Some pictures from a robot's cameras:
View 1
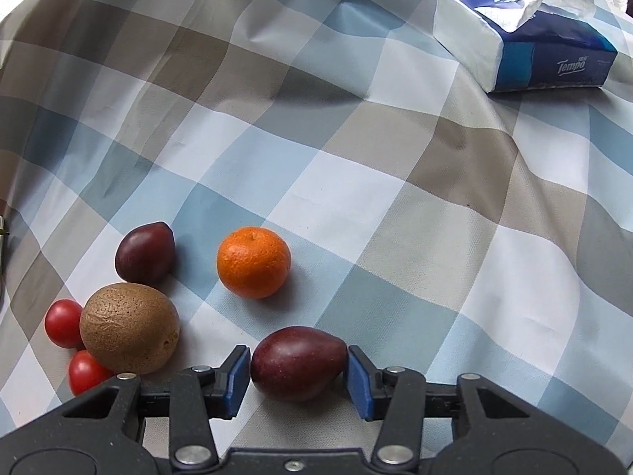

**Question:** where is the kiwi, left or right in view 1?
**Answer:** left

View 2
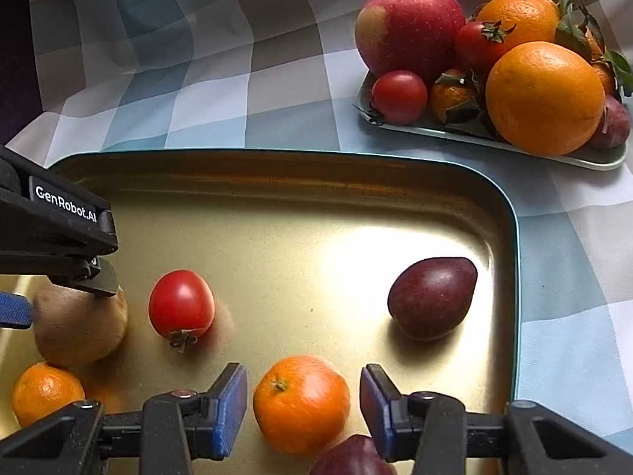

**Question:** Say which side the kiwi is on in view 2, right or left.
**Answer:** left

